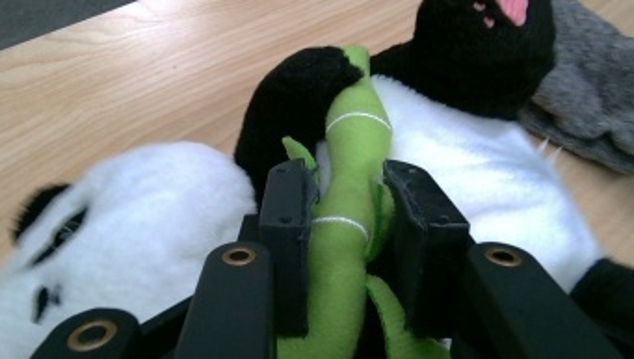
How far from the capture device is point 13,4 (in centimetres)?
111.1

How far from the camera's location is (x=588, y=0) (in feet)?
1.191

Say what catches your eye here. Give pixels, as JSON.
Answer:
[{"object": "green bamboo stalk", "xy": [348, 162]}]

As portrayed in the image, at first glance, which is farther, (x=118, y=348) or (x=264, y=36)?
(x=264, y=36)

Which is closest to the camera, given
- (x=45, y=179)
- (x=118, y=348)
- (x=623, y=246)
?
(x=118, y=348)

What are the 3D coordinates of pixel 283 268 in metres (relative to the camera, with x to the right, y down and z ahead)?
(-0.006, 0.017, 0.075)

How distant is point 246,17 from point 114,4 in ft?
3.568

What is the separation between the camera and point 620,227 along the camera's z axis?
10.36 inches

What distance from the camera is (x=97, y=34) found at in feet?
0.889

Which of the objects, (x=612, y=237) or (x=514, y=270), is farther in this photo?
(x=612, y=237)

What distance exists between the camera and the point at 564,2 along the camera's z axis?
254mm

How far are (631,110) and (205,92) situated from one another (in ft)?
0.914

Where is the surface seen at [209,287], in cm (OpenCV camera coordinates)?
(-1.7, 1.7, 6.3)

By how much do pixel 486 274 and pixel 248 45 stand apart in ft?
0.836

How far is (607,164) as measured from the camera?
0.273 m

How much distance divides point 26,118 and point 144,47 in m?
0.086

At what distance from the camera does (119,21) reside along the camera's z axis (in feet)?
0.914

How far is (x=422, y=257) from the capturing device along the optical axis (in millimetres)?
77
